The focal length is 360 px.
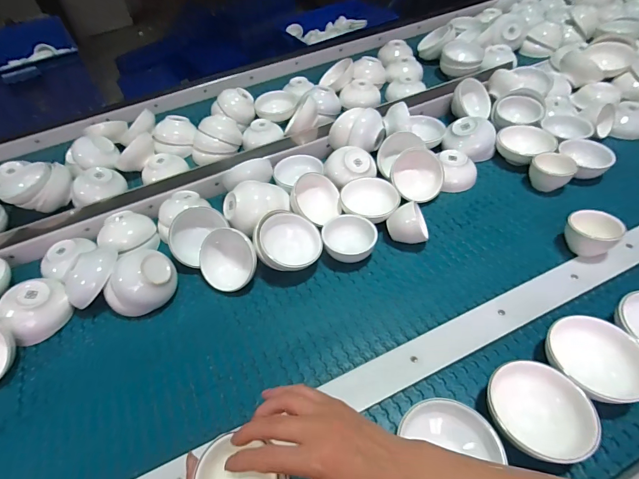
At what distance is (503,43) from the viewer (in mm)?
1106

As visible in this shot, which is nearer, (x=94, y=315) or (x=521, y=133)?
(x=94, y=315)

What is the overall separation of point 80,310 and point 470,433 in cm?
64.8

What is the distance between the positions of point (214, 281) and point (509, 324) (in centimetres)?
49.0

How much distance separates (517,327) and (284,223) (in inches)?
16.26

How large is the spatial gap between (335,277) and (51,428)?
0.499 metres

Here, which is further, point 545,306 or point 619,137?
point 619,137

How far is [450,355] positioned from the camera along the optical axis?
0.565m

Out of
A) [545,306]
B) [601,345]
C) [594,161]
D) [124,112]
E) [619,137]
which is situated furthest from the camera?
[124,112]

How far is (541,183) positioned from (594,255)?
0.191 meters

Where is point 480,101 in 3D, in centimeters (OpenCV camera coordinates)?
(41.0, -35.6, 96.8)

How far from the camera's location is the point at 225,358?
0.563 meters

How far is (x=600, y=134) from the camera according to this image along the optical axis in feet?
2.921

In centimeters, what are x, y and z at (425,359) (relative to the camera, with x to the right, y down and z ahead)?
(15.7, 18.1, 56.0)

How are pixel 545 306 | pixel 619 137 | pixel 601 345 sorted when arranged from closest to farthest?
pixel 601 345
pixel 545 306
pixel 619 137

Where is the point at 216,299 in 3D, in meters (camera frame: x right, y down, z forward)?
(-0.187, 0.109, 0.631)

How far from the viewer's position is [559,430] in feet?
1.554

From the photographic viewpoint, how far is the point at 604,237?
65.6 cm

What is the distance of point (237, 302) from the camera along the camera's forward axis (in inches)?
24.69

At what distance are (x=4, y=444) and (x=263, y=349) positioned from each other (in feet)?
1.289

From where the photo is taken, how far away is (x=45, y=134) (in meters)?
0.946

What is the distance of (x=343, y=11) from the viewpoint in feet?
6.586
